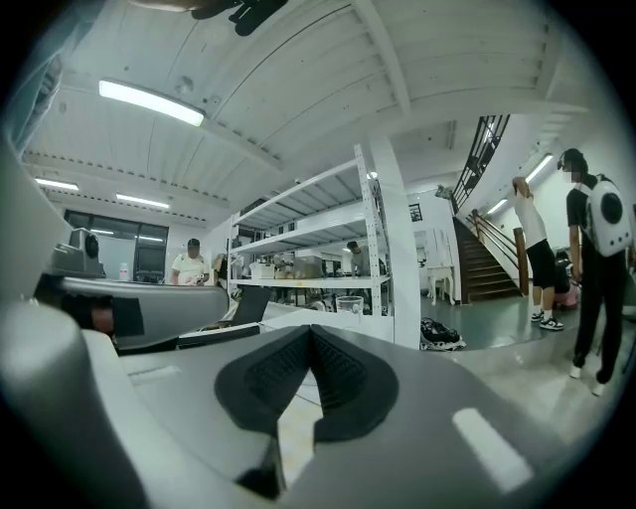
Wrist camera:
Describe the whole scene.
A wide fisheye view shows a large indoor room with a white ceiling, white metal shelving in the middle and a staircase on the right. Two people stand on the right, one wearing a white and black backpack, and other people are further back. A pair of dark gripper fingers is in the foreground.

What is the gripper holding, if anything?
Nothing that can be seen

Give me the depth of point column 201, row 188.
2.51 m

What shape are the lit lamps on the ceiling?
Long, narrow rectangles

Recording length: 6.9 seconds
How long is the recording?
6.9 seconds

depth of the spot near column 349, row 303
0.39 m

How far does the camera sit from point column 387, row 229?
1.20 m

